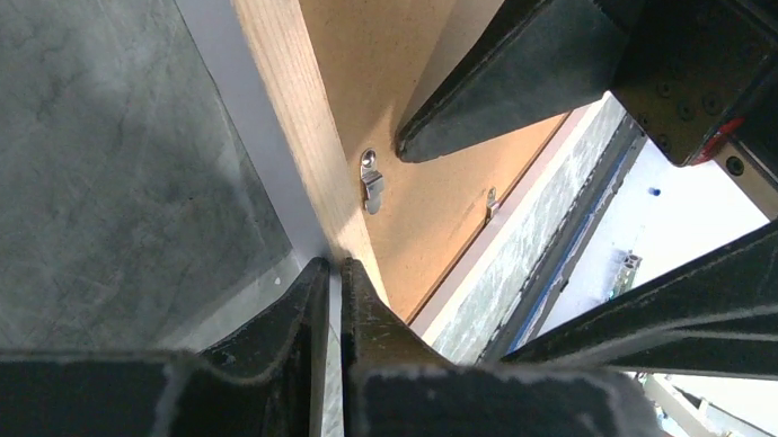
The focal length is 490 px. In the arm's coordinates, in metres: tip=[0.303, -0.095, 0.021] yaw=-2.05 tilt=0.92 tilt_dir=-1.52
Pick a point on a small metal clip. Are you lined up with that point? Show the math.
Small metal clip: at (372, 178)
Spot straight below the gripper: (299, 246)
Offset right in the picture ~ 0.022 m
Offset up in the picture ~ 0.020 m
Picture right, in the arm's axes = (cos(yaw), sin(yaw)) = (cos(-2.05), sin(-2.05)) = (-0.461, -0.887)
Picture up, in the arm's axes = (-sin(yaw), cos(yaw)) = (0.887, -0.461)
Move = offset right * picture right + offset up * picture up = 0.022 * (-0.461, -0.887) + 0.020 * (0.887, -0.461) = (0.008, -0.029) m
Target = tip + move = (0.303, -0.095) + (0.008, -0.029) = (0.311, -0.124) m
Length of the move = sqrt(0.008**2 + (-0.029)**2) = 0.030 m
Lined up (within 0.02 m)? 0.030 >= 0.02, so no
